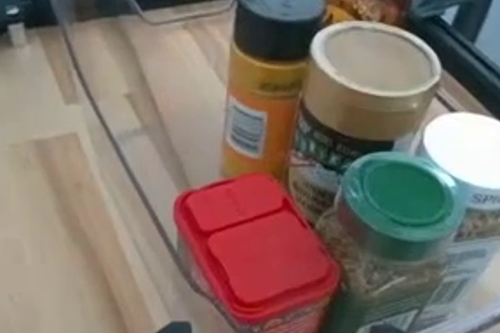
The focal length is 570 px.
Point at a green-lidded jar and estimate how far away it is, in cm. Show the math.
Pixel: (387, 227)
Edge pixels: (324, 242), (435, 284)
Span in the image = sqrt((435 - 324)^2 + (284 - 242)^2) = 119 px
Real span: about 4.4 cm
Depth = focal length * real span / span in the image = 570 * 4.4 / 119 = 21.1 cm
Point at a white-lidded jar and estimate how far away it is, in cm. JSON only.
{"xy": [472, 145], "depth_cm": 22.2}
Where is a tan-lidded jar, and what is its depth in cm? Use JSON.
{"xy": [371, 81], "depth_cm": 23.7}
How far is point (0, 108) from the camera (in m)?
0.380
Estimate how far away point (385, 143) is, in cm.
25.0
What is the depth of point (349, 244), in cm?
20.7
